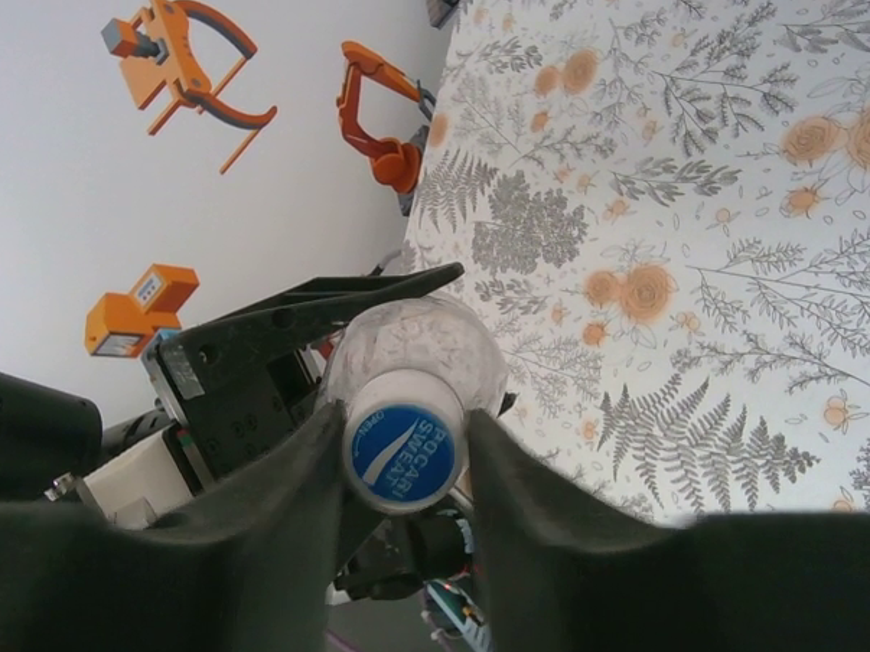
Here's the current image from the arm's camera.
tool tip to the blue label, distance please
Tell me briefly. The blue label sits 0.8in from the gripper's fingertips.
